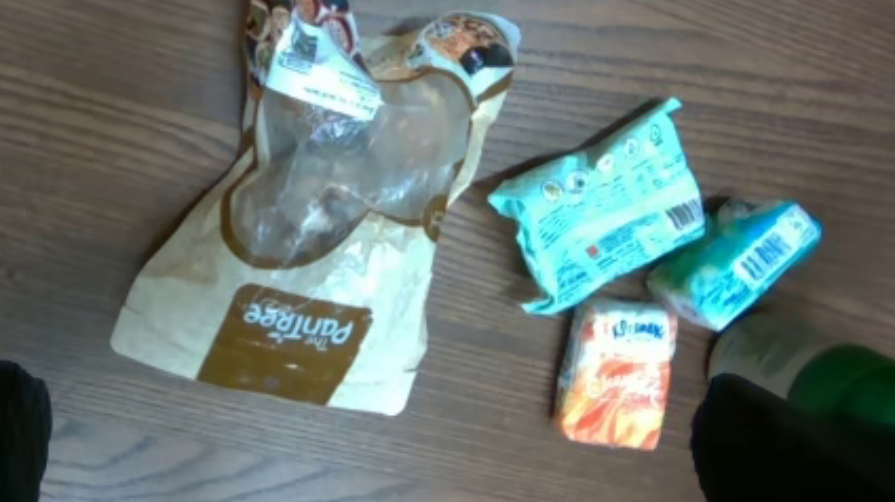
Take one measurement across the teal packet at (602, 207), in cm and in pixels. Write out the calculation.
Physical span ≈ 6.8 cm
Edge pixels: (575, 153), (633, 268)
Span in pixels = √((633 − 575)² + (268 − 153)²) = 129 px
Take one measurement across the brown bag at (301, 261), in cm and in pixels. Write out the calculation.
Physical span ≈ 18.5 cm
Edge pixels: (250, 389), (392, 37)
Span in pixels = √((392 − 250)² + (389 − 37)²) = 380 px
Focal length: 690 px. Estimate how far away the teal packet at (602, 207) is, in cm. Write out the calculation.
Depth = focal length × physical span ÷ span in pixels = 690 × 6.8 ÷ 129 = 36.4 cm
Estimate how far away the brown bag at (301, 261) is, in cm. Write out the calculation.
Depth = focal length × physical span ÷ span in pixels = 690 × 18.5 ÷ 380 = 33.6 cm
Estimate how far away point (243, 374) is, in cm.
33.1
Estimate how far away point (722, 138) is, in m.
0.390
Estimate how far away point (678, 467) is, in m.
0.402
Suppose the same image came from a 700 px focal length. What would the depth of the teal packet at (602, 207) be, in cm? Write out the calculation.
Depth = focal length × physical span ÷ span in pixels = 700 × 6.8 ÷ 129 = 36.9 cm
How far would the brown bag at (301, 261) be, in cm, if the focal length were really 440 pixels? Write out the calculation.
Depth = focal length × physical span ÷ span in pixels = 440 × 18.5 ÷ 380 = 21.4 cm
